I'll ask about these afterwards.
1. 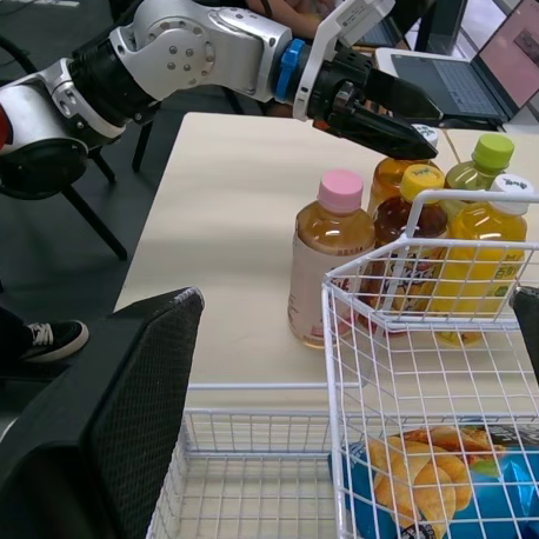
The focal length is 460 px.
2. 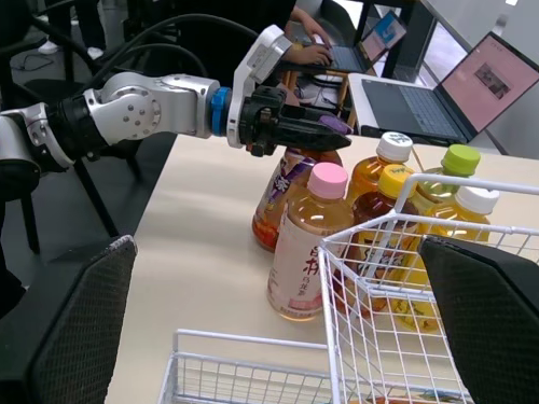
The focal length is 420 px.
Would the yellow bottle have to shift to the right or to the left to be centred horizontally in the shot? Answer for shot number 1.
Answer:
Left.
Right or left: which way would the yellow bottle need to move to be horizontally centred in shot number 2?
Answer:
Left.
